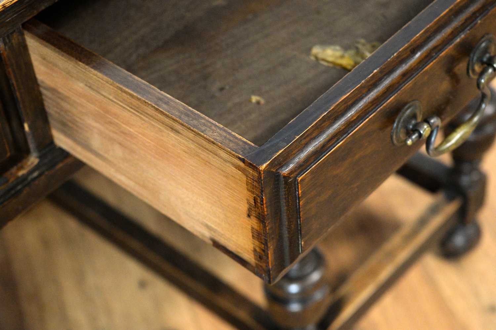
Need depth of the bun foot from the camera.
131.3 cm.
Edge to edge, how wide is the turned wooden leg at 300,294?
6.5 cm.
